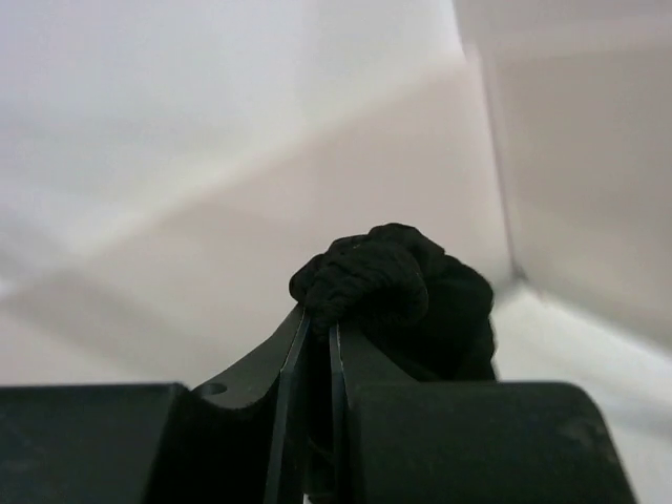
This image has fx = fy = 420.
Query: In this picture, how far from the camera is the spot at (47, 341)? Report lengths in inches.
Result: 24.1in
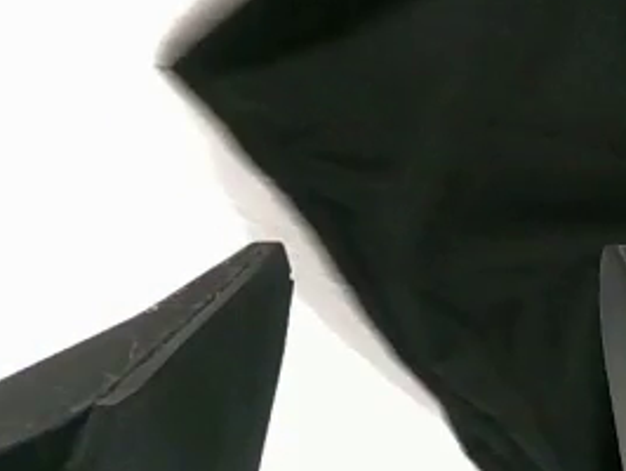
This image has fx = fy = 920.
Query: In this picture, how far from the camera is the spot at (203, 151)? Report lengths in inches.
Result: 11.7in
